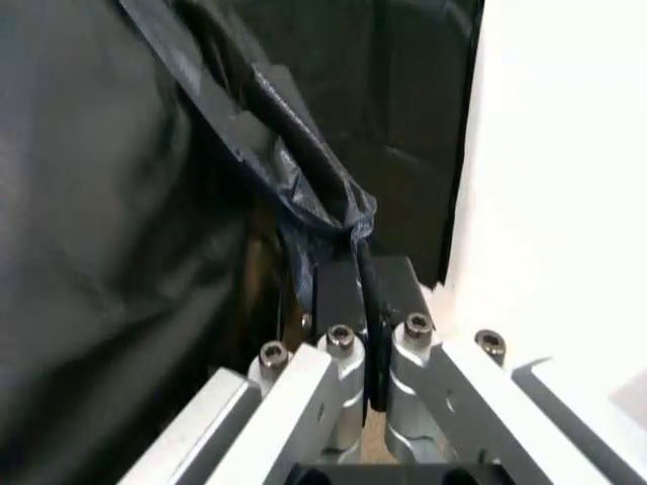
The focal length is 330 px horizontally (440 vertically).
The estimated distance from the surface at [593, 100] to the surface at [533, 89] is 51 mm.
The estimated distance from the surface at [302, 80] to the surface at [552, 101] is 256 mm.
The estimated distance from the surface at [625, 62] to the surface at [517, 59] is 83 mm.
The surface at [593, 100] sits 303 mm from the camera.
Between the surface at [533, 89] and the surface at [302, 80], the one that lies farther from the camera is the surface at [302, 80].
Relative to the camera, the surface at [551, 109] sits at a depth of 319 mm.
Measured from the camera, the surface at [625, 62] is 284 mm away.
